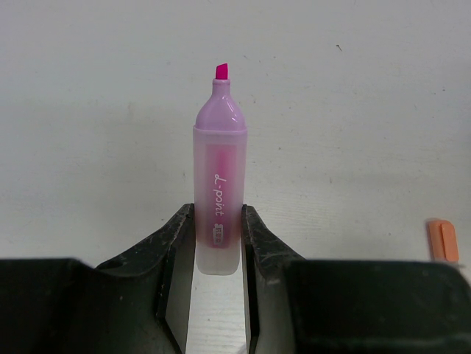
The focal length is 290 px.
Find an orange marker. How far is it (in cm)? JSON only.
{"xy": [442, 234], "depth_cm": 31.6}
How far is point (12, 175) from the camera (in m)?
0.29
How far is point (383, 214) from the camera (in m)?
0.33
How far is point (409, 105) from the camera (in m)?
0.37
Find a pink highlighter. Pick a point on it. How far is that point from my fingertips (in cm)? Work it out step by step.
Where the fingertips would meet: pixel (219, 212), depth ≈ 14.9 cm
Pink highlighter: pixel (219, 129), depth ≈ 12.1 cm
Ahead = object depth − fingertip depth = 12.1 − 14.9 = -2.8 cm
Right of the fingertips ≈ 0.1 cm
Down from the fingertips ≈ -3.8 cm
Straight-line distance = √(ahead² + right² + down²) = √((-2.8)² + 0.1² + (-3.8)²) = 4.7 cm
